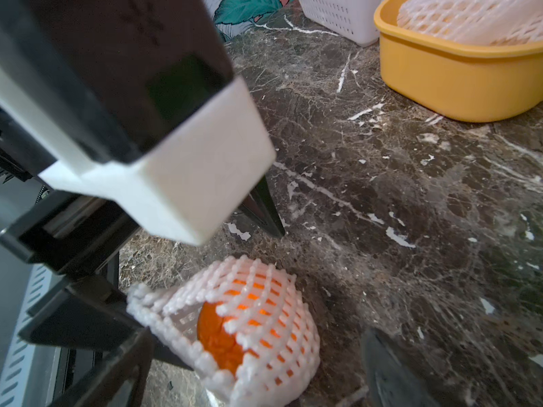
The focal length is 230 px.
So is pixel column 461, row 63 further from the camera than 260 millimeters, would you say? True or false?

false

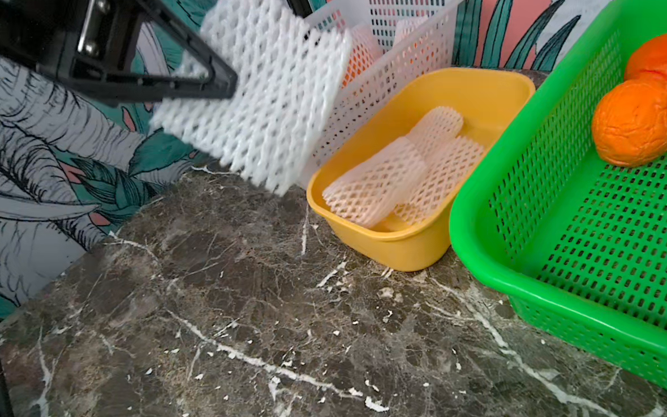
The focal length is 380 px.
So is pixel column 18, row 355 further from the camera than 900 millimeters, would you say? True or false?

false

